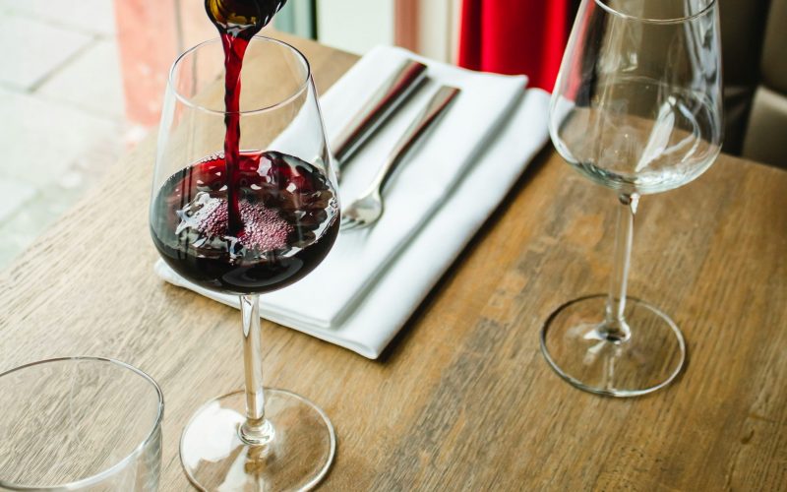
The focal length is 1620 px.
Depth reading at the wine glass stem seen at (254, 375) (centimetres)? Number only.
81.3
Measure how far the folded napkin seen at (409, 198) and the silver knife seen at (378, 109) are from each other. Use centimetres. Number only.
8.9
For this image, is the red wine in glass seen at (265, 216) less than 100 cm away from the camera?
yes
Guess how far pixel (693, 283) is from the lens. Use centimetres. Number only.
93.2
